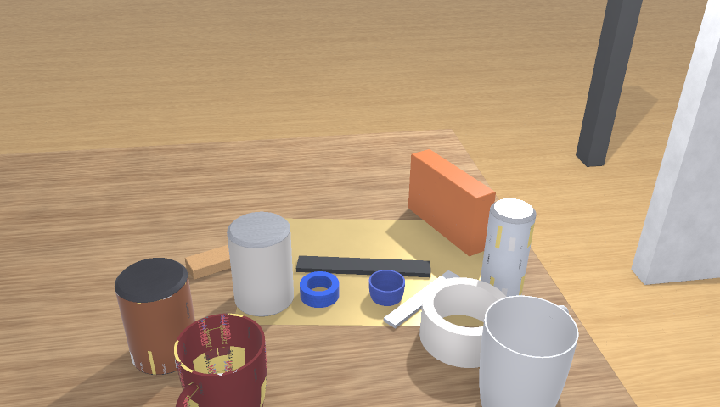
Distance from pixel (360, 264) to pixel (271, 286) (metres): 0.152
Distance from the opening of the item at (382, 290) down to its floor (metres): 0.022
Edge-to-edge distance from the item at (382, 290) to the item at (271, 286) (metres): 0.095
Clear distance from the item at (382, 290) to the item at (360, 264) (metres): 0.020
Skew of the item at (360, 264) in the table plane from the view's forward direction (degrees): 87
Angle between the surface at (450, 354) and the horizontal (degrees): 90
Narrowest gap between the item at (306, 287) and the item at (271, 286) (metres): 0.008
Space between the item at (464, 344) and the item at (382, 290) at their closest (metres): 0.041
